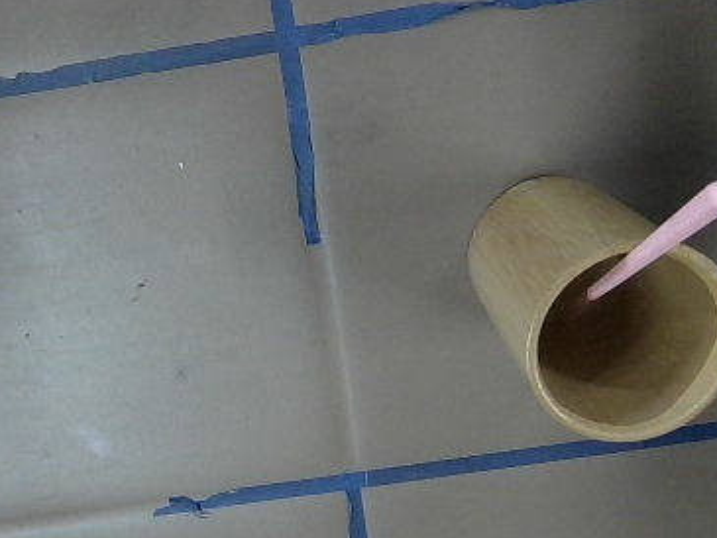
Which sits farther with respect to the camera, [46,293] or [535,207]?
[46,293]

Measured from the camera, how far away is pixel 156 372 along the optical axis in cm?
47.8

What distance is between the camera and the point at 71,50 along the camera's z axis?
0.43 meters

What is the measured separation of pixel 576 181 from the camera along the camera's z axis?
1.470 feet

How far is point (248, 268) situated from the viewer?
1.523 ft

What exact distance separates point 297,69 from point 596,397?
0.20 m

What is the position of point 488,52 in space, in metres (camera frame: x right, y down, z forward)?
(0.062, -0.103, 0.441)

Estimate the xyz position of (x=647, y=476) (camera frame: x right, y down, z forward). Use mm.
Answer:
(160, 115, 509)

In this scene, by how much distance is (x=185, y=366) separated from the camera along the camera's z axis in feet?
1.57

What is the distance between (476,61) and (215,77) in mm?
126

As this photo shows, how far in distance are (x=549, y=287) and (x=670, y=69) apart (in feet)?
0.54

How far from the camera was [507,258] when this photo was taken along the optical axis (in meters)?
0.40

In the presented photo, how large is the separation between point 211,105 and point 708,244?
0.855ft

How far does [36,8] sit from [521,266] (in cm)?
25.4

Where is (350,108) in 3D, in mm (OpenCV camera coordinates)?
(-4, -78, 445)

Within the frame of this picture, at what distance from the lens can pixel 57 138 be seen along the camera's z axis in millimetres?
442

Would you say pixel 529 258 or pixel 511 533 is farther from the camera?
pixel 511 533

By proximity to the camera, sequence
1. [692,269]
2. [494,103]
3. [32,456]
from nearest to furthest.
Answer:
[692,269] < [494,103] < [32,456]

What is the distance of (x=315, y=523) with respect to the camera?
20.00 inches

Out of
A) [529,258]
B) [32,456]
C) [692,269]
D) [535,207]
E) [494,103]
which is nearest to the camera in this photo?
[692,269]

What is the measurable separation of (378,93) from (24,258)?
19.8cm

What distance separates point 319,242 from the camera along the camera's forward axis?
0.46 meters

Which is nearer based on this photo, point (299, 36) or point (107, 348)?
point (299, 36)
